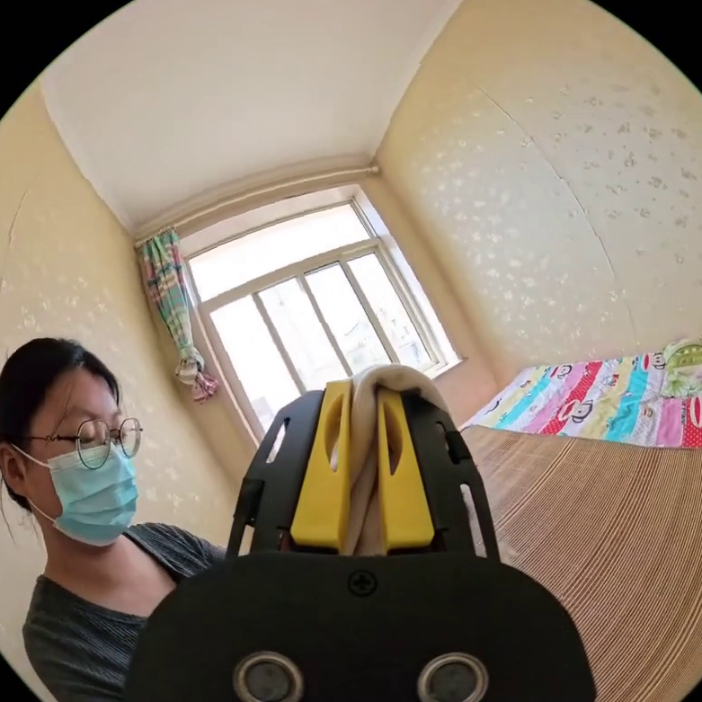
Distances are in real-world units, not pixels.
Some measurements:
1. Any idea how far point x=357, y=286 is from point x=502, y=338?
roughly 1.4 m
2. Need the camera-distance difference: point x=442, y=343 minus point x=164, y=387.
roughly 0.7 m
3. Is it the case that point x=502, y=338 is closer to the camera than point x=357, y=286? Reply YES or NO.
YES
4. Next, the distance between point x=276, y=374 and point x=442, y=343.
roughly 1.5 m
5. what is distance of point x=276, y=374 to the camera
roughly 2.1 m
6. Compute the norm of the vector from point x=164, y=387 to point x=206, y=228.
roughly 1.6 m
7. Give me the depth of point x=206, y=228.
roughly 2.1 m
